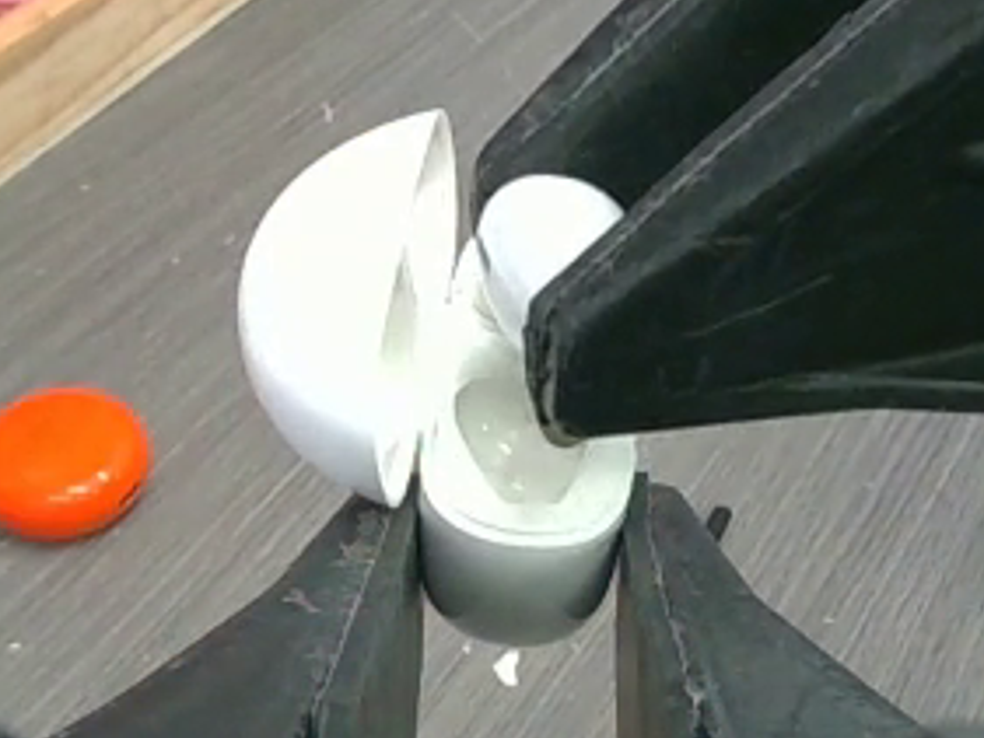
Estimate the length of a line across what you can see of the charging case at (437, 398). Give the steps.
Actual span ≈ 5.1 cm
Edges: (413, 117), (457, 623)
Apparent span = √((457 - 413)² + (623 - 117)²) = 508 px
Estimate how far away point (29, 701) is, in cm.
35.1
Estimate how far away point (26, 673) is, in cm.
35.6
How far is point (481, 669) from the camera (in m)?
0.367
